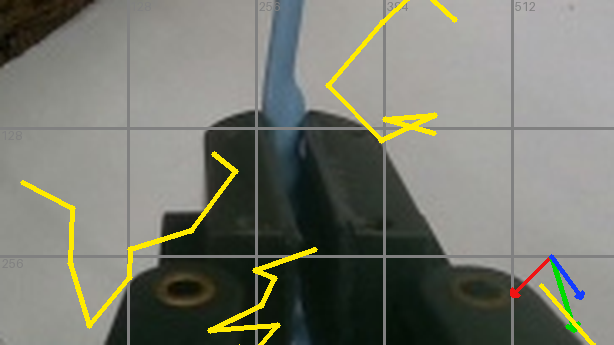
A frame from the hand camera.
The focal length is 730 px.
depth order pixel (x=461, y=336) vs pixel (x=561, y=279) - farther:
pixel (x=561, y=279)
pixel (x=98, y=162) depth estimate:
23 cm
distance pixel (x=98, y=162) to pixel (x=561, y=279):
14 cm
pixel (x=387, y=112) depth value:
24 cm
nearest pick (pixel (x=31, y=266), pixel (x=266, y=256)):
pixel (x=266, y=256)
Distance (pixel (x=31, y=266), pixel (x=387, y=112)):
12 cm
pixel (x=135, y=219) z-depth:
22 cm
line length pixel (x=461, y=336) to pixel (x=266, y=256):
2 cm
